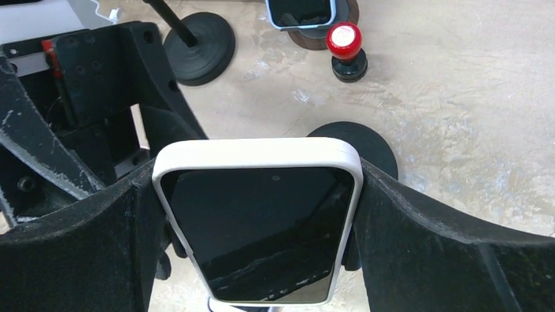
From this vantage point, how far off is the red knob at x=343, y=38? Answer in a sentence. In camera coordinates, the red knob at x=343, y=38 has a depth of 34.4 cm.
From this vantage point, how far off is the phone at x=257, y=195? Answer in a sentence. In camera coordinates, the phone at x=257, y=195 has a depth of 12.0 cm.
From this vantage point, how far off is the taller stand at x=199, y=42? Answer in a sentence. In camera coordinates, the taller stand at x=199, y=42 has a depth of 47.3 cm.
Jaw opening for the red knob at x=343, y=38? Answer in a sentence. Measured across, the red knob at x=343, y=38 comes to 3.4 cm.
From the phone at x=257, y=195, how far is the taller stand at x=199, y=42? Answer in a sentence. In the real scene, the phone at x=257, y=195 and the taller stand at x=199, y=42 are separated by 39.0 cm, point to point.
